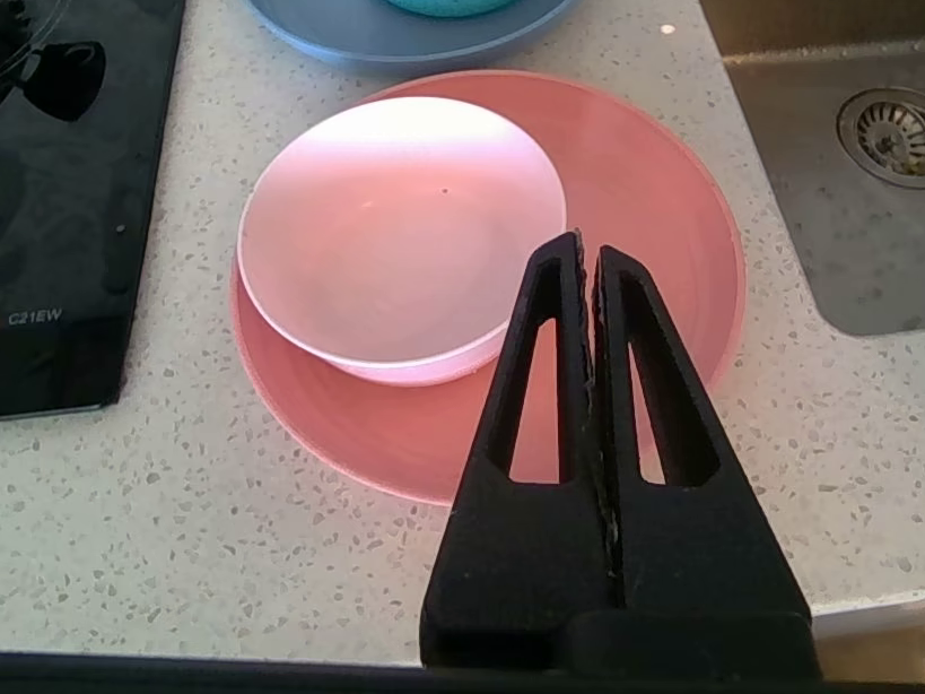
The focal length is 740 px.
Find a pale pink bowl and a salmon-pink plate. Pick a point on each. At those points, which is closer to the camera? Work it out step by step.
Pale pink bowl: at (408, 200), depth ≈ 32.9 cm
Salmon-pink plate: at (393, 432), depth ≈ 28.4 cm
Depths: 28.4 < 32.9
Closer: salmon-pink plate
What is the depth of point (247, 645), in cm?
25.9
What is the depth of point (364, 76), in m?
0.387
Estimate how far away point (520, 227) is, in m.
0.311
